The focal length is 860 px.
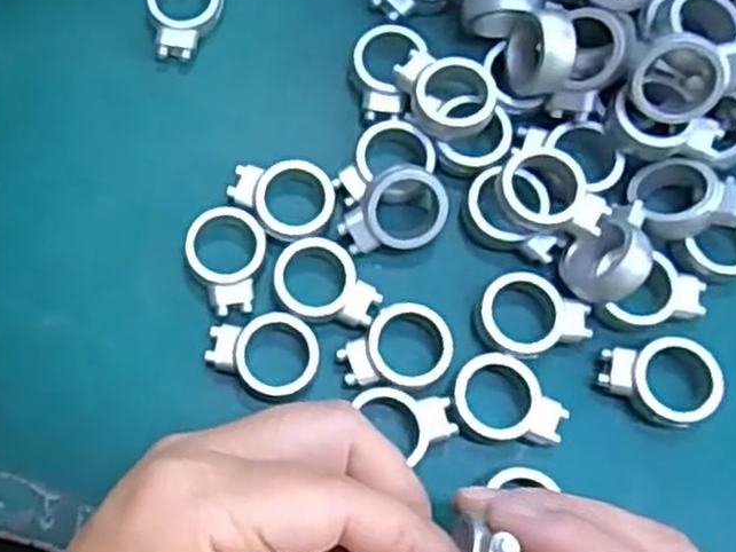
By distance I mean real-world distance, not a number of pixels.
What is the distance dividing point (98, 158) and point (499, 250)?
13.7cm

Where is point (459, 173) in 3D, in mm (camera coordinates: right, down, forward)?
(28, -34, 290)

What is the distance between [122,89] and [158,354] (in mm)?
95

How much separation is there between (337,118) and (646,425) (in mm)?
138

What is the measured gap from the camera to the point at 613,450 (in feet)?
0.91

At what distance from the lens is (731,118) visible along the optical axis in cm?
30.2

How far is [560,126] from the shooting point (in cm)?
29.2

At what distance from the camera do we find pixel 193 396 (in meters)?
0.26

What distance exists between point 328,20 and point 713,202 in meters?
0.14

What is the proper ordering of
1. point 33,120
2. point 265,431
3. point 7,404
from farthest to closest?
point 33,120 > point 7,404 > point 265,431

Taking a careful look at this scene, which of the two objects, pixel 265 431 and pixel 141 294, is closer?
pixel 265 431

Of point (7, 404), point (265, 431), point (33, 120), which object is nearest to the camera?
point (265, 431)

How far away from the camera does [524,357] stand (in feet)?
0.90

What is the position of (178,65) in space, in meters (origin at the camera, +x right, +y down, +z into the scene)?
(-0.066, -0.073, 0.291)

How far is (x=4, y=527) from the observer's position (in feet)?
0.81

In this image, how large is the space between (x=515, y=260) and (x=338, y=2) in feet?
0.36

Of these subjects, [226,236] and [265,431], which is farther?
[226,236]

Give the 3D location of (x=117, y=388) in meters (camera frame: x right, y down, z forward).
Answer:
(-0.079, 0.036, 0.263)

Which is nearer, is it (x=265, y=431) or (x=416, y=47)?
(x=265, y=431)

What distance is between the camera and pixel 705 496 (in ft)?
0.91

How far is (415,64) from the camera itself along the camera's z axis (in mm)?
285

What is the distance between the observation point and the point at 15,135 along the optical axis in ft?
0.92

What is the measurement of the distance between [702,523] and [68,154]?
23.1 centimetres
